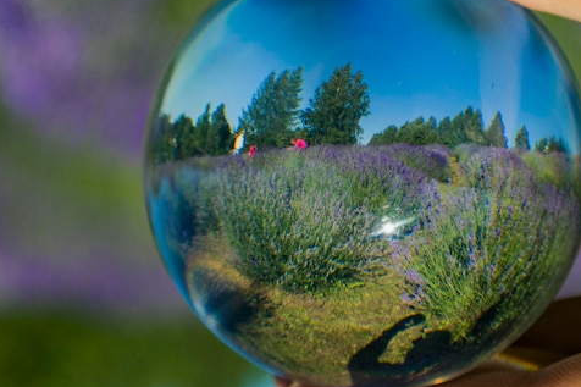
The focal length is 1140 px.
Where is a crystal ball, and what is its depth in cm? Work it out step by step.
Position in the image: (368, 170)
Opposite edges: (181, 45), (554, 294)
Size in the image = √((554 − 181)² + (294 − 45)²) = 448 px
Real size ≈ 8.0 cm
Distance = focal length × real size ÷ size in the image = 1140 × 8.0 ÷ 448 = 20.4 cm
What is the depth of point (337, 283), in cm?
20.1
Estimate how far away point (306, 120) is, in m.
0.195
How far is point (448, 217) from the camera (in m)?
0.197
